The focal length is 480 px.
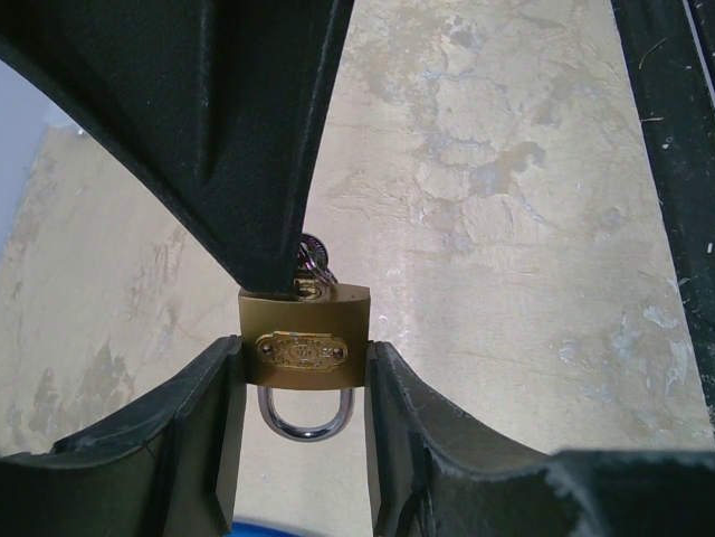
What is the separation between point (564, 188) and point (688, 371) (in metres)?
0.115

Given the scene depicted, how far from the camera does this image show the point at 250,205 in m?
0.107

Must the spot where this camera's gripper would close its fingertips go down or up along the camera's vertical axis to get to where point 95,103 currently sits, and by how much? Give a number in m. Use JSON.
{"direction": "up", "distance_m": 0.057}

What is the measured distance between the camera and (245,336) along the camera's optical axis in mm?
134

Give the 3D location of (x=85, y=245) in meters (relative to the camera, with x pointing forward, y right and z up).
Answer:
(0.506, -0.297, 0.025)

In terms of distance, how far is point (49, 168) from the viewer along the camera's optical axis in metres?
0.619

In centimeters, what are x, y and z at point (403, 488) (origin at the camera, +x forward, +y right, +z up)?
(6.9, 0.7, -3.2)

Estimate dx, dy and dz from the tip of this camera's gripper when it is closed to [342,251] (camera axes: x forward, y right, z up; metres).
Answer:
(0.194, 0.005, 0.038)

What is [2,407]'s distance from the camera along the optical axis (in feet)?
1.540

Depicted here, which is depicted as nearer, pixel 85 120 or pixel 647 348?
pixel 85 120

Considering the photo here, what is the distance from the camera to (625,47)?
1.005ft

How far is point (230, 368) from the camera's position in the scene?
0.115 m

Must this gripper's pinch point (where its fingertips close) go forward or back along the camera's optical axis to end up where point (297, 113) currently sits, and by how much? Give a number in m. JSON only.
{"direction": "back", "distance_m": 0.052}

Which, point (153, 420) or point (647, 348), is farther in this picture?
point (647, 348)

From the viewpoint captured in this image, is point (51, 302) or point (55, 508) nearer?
point (55, 508)

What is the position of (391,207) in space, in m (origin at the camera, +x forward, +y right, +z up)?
(0.336, 0.023, 0.042)

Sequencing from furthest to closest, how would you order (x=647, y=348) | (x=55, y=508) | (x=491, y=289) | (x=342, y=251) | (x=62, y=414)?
(x=62, y=414) → (x=342, y=251) → (x=491, y=289) → (x=647, y=348) → (x=55, y=508)

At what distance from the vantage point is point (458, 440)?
7.6 cm

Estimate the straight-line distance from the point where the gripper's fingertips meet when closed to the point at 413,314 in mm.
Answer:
159

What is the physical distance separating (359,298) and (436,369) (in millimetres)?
162

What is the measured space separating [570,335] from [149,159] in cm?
22.6

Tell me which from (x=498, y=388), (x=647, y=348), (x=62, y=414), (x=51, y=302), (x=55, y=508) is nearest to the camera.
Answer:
(x=55, y=508)

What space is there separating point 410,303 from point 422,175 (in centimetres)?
9.2

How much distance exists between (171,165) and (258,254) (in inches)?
1.14

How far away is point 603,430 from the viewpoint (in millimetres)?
232

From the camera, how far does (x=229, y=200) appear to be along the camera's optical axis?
4.18 inches

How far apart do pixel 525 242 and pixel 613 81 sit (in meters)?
0.113
